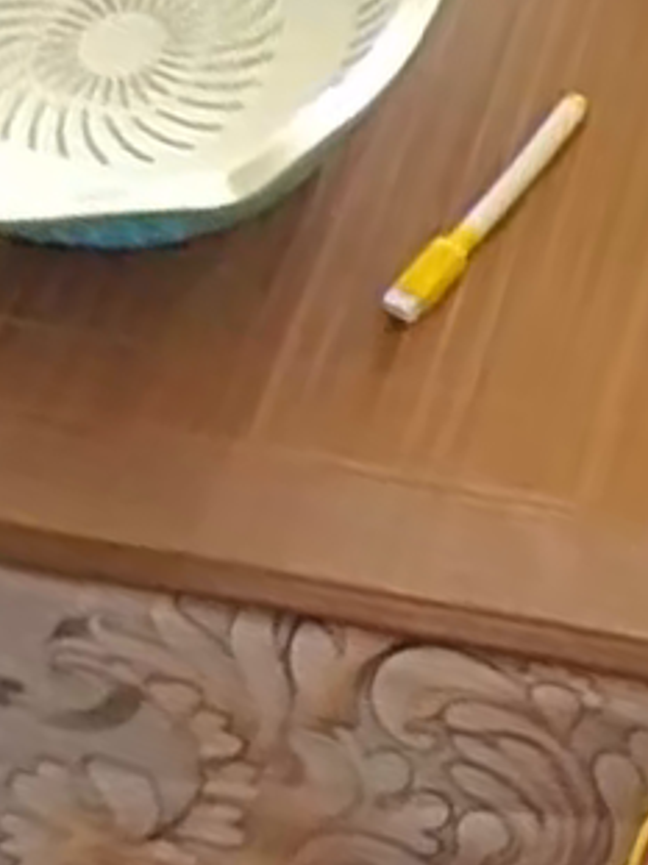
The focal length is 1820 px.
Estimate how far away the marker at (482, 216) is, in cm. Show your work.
Edge pixels: (585, 100), (390, 320)
True span across the line of sight ≈ 10.6 cm
Apparent span = sqrt((585 - 390)^2 + (320 - 100)^2) = 294 px
Depth = focal length * true span / apparent span = 1820 * 10.6 / 294 = 65.6 cm
